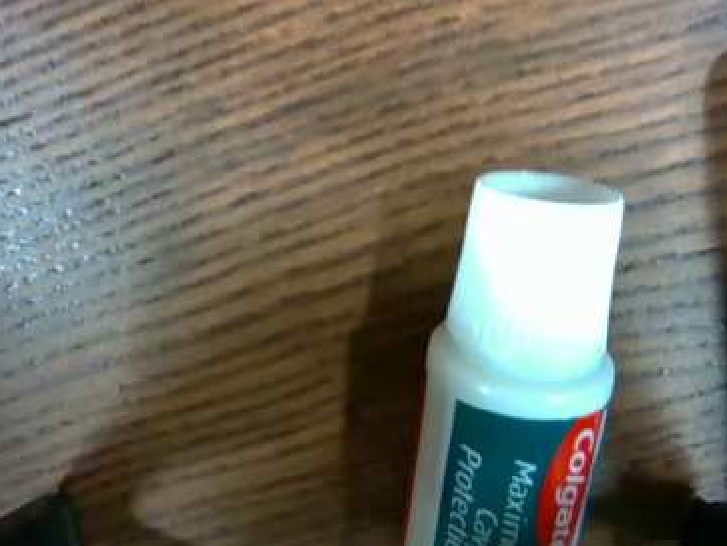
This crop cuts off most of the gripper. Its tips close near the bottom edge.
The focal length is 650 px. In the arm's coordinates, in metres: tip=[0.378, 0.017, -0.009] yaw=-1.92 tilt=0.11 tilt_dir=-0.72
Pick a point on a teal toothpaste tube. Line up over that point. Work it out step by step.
Teal toothpaste tube: pixel (518, 385)
Going straight down, the gripper lands at: (394, 528)
Gap right in the image: about 0.012 m
Gap up in the image: about 0.032 m
Image right, in the arm's axes = (cos(yaw), sin(yaw)) = (cos(-1.92), sin(-1.92)) = (-0.342, -0.940)
Image up, in the arm's axes = (-sin(yaw), cos(yaw)) = (0.940, -0.342)
Move = gap right * image right + gap up * image up = 0.012 * (-0.342, -0.940) + 0.032 * (0.940, -0.342) = (0.026, -0.022) m
Goal = tip + move = (0.378, 0.017) + (0.026, -0.022) = (0.404, -0.005) m
Length of the move = sqrt(0.026^2 + (-0.022)^2) = 0.034 m
Lined up to begin with (within 0.02 m)? 0.034 >= 0.02, so no
